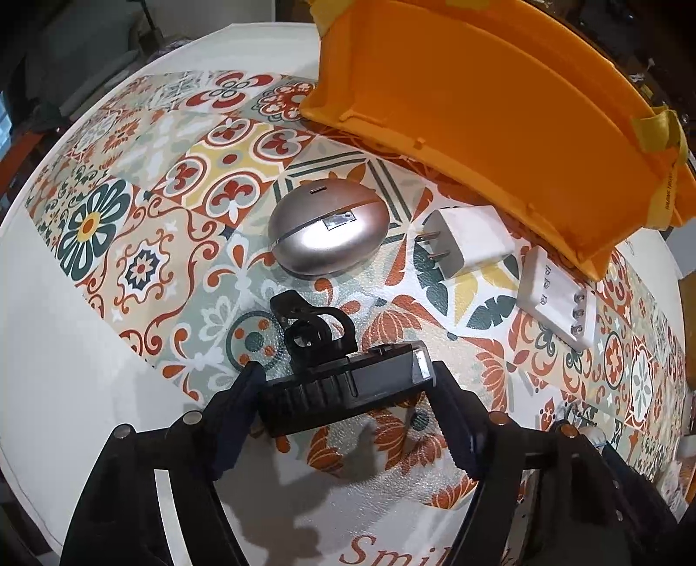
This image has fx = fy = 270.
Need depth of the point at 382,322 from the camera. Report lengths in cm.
13.6 cm.
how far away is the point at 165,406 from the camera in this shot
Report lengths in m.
0.109 m.
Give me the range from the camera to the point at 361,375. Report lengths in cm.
9.7 cm.
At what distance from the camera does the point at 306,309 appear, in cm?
12.2 cm.
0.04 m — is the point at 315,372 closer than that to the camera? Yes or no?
No.
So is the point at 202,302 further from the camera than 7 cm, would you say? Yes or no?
Yes.
